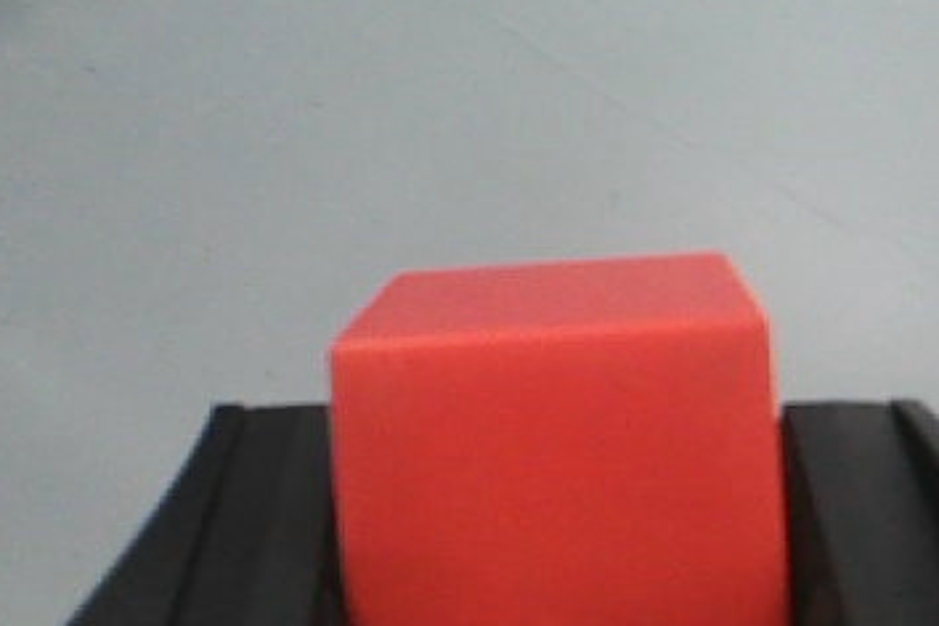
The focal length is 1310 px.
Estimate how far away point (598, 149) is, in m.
1.433
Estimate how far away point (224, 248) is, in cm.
132.6
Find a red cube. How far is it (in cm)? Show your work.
Location: (566, 510)
Endpoints: (336, 527), (784, 499)
Size in the image = √((784 − 336)² + (527 − 499)²) = 449 px
Actual size ≈ 3.7 cm
Distance from the camera = focal length × actual size / size in the image = 1310 × 3.7 / 449 = 10.8 cm
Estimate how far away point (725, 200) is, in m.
1.469
